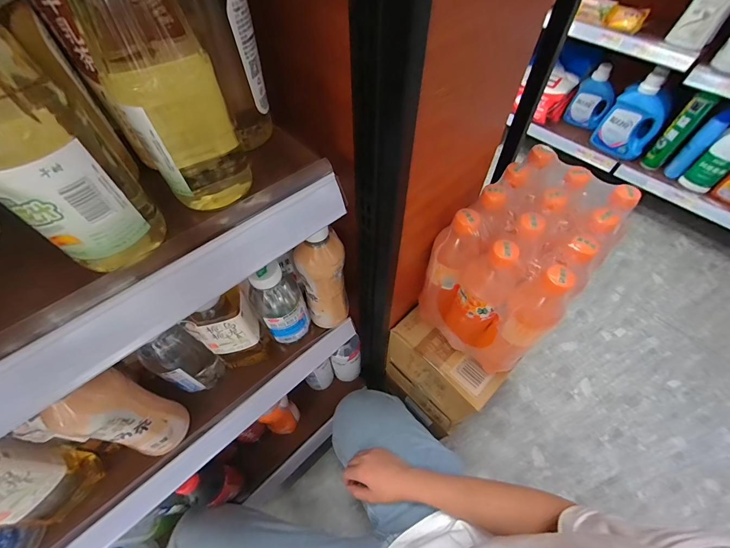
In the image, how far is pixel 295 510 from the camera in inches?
31.57

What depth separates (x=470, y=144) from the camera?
0.44m

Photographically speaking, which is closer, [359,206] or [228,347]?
[359,206]

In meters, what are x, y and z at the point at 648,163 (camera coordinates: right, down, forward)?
(1.054, -0.412, 1.196)

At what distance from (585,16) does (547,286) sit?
4.594 ft

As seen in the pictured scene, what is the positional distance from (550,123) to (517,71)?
142.1cm

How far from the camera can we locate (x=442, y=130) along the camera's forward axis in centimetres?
44.5

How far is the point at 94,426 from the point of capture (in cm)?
31.2

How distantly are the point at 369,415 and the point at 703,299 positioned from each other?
118.9cm

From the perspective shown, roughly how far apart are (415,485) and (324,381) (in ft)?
1.02

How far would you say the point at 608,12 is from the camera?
3.591 ft

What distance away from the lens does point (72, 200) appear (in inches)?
7.05

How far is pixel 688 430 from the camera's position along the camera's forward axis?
87.1 cm

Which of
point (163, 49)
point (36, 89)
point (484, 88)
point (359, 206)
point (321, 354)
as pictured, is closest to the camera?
point (36, 89)

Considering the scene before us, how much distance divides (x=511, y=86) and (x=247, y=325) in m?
0.43

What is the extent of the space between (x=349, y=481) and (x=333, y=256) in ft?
1.36

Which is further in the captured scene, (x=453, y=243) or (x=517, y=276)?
(x=453, y=243)

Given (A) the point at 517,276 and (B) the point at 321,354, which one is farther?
(B) the point at 321,354

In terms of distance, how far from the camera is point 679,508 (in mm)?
782

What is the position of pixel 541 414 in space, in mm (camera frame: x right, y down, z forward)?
(497, 395, 901)

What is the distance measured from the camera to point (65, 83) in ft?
0.68

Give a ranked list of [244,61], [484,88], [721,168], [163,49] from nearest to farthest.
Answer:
1. [163,49]
2. [244,61]
3. [484,88]
4. [721,168]

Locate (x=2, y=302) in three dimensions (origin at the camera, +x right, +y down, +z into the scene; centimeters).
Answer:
(-28.2, 2.2, 24.9)
